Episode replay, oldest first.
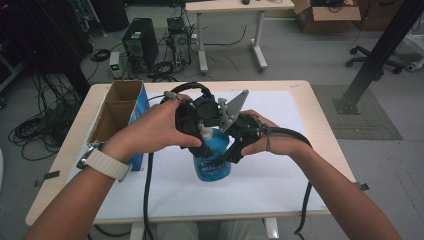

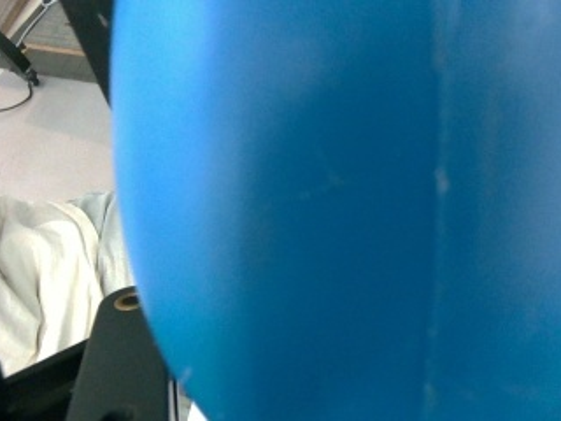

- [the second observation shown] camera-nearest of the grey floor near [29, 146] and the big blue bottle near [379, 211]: The big blue bottle
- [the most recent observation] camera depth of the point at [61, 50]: 1453mm
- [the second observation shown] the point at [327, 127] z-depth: 42mm
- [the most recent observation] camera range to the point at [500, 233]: 44mm
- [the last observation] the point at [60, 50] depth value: 1453mm
